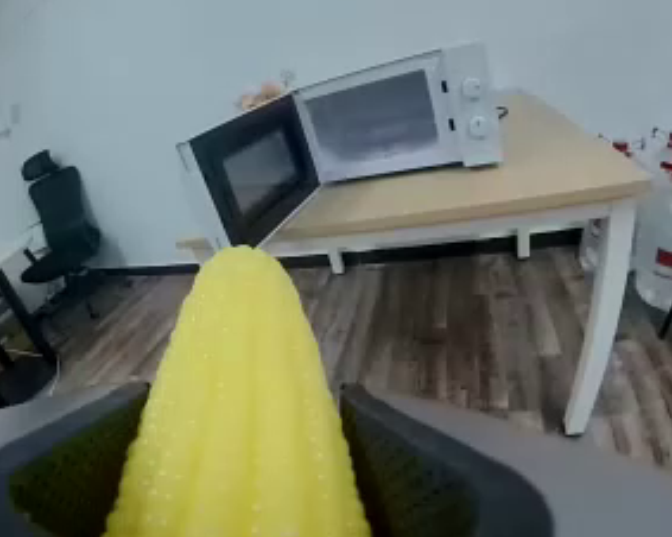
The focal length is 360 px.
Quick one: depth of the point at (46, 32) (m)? 1.44 m
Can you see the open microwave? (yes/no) Yes
